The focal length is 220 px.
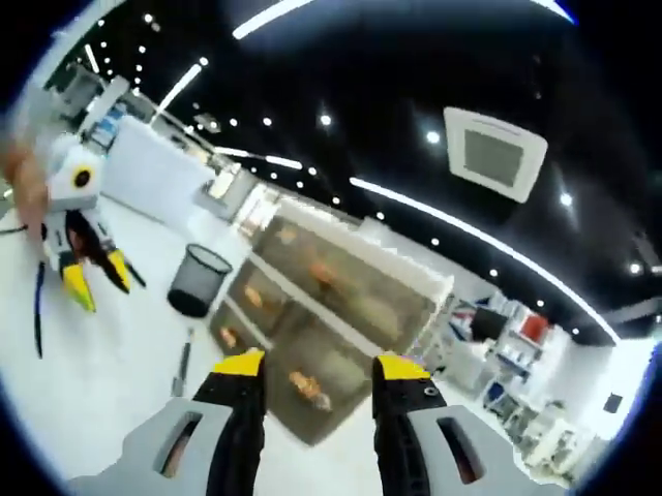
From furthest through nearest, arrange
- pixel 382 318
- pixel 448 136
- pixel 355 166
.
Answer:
pixel 355 166, pixel 448 136, pixel 382 318

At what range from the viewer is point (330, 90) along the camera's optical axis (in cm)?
213.5

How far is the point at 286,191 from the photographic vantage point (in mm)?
5431

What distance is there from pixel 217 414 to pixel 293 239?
0.21 meters

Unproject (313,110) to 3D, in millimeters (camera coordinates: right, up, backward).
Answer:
(-153, 2114, -2662)

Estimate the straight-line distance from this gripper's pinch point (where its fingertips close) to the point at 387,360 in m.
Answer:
0.04

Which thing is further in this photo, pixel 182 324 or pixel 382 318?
pixel 182 324

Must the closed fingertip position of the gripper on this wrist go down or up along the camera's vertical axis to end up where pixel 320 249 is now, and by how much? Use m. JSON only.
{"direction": "up", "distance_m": 0.062}

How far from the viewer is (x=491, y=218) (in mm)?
2431

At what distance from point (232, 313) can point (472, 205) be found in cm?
324.2

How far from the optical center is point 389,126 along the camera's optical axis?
2.24 metres

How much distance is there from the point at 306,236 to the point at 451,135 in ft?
6.78

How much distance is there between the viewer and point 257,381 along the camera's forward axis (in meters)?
0.08

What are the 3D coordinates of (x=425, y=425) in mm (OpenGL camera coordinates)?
(31, -52, -47)

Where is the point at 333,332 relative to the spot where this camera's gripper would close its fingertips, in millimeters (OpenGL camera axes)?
(-3, -16, -70)

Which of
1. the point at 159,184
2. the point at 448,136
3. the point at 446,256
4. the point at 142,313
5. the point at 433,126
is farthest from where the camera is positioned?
the point at 446,256

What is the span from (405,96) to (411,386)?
2426 mm

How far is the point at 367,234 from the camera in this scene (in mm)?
5271

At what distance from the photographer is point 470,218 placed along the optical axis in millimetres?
2808

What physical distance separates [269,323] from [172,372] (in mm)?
129

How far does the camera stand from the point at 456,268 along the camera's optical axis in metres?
4.28

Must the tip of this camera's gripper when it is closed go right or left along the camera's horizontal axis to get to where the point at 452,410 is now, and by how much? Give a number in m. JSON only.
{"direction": "right", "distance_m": 0.031}

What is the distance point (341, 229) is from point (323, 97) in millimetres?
2935

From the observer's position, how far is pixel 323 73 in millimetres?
1897

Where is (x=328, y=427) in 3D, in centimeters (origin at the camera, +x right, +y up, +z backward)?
(0.4, -17.0, -16.9)

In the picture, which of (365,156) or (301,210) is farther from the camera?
(365,156)

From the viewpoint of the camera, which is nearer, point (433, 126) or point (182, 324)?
point (182, 324)
